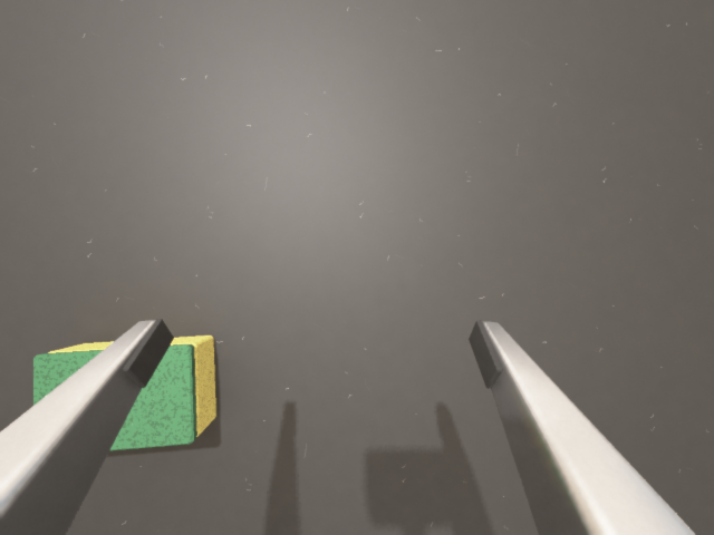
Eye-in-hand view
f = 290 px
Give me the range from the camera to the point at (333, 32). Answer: 22.8 centimeters
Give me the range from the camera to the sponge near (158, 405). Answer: 17.5 centimeters
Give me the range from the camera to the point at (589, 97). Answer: 23.7 centimeters
